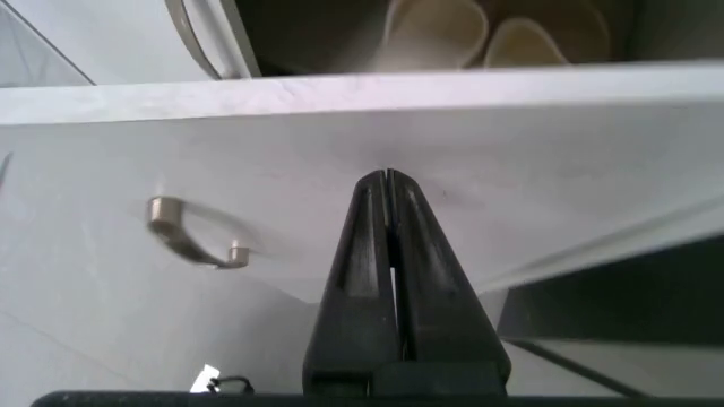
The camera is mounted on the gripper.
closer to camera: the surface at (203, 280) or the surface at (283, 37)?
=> The surface at (283, 37).
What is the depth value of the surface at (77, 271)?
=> 97.8cm.
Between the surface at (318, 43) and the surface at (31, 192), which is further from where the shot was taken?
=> The surface at (31, 192).
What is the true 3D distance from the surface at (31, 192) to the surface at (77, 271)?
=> 28.9cm.
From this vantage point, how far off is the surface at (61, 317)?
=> 94.6cm.
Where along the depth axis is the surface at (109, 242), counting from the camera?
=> 99.7cm.
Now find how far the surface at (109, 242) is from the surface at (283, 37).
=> 91.7cm.
